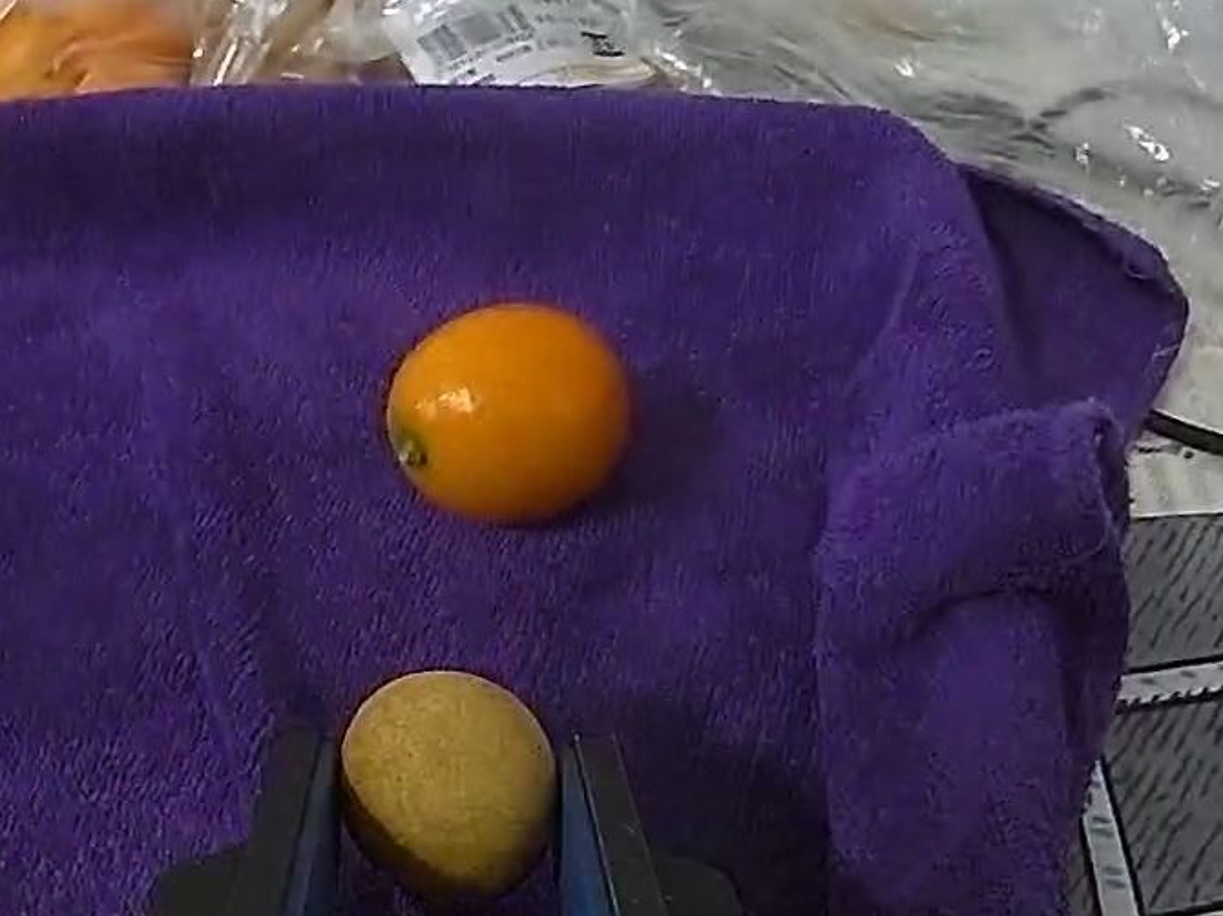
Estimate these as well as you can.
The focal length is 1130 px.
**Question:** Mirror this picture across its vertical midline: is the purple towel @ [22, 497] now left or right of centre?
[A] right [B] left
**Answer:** [A] right

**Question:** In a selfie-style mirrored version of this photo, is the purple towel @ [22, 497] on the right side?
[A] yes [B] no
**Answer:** [A] yes

